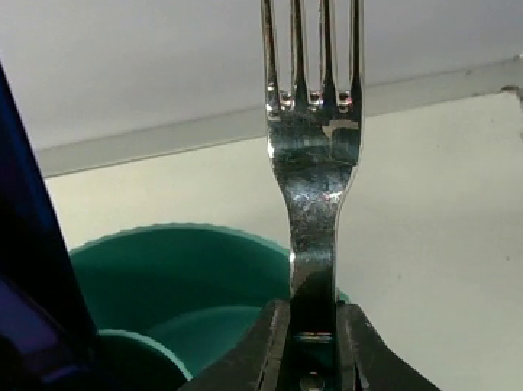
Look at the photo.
Looking from the bottom of the picture upward, is the silver-headed fork near (x=312, y=136) seen earlier than the teal caddy near (x=187, y=261)?
(A) no
(B) yes
=> A
Pick true or false: the silver-headed fork near (x=312, y=136) is to the right of the teal caddy near (x=187, y=261).
(A) true
(B) false
=> A
At a constant speed, which of the silver-headed fork near (x=312, y=136) or the teal caddy near (x=187, y=261) would the camera reach sooner if heading straight for it?
(A) the teal caddy
(B) the silver-headed fork
=> B
If someone viewed this photo upside down, would the teal caddy near (x=187, y=261) look higher than the silver-headed fork near (x=312, y=136) to them?
(A) no
(B) yes
=> B
After releasing the silver-headed fork near (x=312, y=136), which way in the camera image should the wrist move to get to the teal caddy near (x=187, y=261), left or right?
(A) right
(B) left
=> B
Using a depth slice that isolates whichever of the teal caddy near (x=187, y=261) and the silver-headed fork near (x=312, y=136) is nearer, would the slice exclude the silver-headed fork near (x=312, y=136)?
(A) yes
(B) no
=> B
